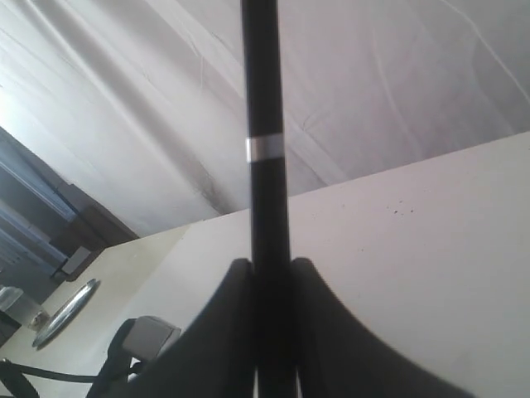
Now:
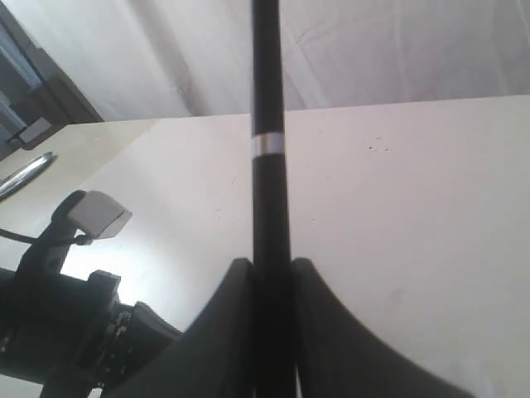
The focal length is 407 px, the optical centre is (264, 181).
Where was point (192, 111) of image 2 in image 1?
[220, 211]
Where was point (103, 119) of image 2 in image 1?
[138, 236]
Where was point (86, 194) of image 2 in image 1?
[136, 321]
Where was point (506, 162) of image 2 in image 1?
[529, 200]
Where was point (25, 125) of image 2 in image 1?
[66, 257]
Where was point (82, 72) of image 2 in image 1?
[112, 197]
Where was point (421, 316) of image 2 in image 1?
[491, 379]
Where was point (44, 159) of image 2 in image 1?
[88, 287]
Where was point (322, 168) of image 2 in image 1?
[353, 242]
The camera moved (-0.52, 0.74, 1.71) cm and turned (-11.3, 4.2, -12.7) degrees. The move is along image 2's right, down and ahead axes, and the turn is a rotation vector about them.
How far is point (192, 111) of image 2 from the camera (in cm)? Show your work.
Same point in image 1: (220, 211)
Lens distortion: small
Without the rotation = (220, 211) rotated by (11.3, -4.2, 12.7) degrees = (193, 117)
Parallax in y = 117 - 111 = 6 px, too small to triangulate
Depth by eye ≈ 107.8 cm
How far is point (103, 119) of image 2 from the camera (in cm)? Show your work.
Same point in image 1: (138, 236)
Lens distortion: small
Without the rotation = (138, 236) rotated by (11.3, -4.2, 12.7) degrees = (104, 123)
Parallax in y = 123 - 119 = 4 px, too small to triangulate
Depth by eye ≈ 175.4 cm
